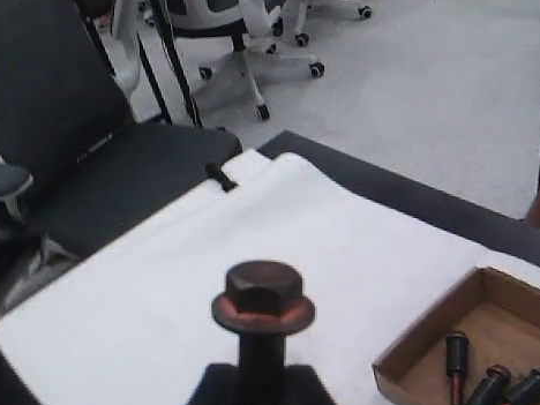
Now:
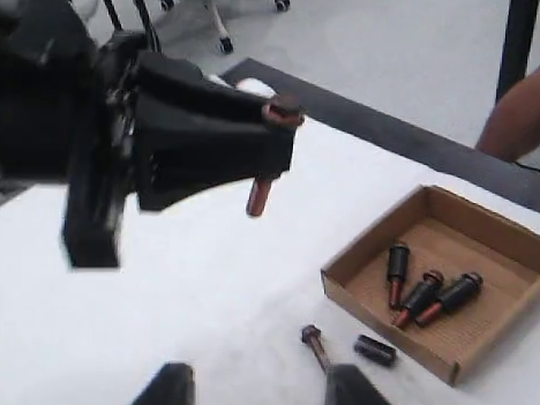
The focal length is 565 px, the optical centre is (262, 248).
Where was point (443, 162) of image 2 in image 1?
[496, 238]
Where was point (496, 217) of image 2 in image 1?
out of view
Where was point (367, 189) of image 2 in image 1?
[417, 270]
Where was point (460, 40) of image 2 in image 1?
[498, 101]
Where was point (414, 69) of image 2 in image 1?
[452, 131]
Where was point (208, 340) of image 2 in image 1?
out of view
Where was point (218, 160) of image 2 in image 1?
moved
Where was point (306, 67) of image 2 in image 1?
[341, 132]
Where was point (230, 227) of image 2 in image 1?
hidden
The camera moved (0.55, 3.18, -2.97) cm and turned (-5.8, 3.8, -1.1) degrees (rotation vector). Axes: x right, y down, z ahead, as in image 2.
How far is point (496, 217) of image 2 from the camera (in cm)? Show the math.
Same point in image 1: out of view, so can't triangulate
Estimated depth ≈ 53.2 cm
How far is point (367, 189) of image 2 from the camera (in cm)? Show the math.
Same point in image 1: (417, 270)
Lens distortion: small
Corrected for the turn = (417, 270) rotated by (5.8, -3.8, 1.1) degrees = (378, 215)
Parallax in y = 215 − 189 = 26 px
Pixels from centre = 215 − 248 = -33 px
Depth = (focal length × move down − pixels from centre × move ahead) ÷ parallax = (565 × 3.18 − (-33) × (-2.97)) ÷ 26 = (1796.7 − 98.01) ÷ 26 = 1698.69 ÷ 26 = 65.3 cm
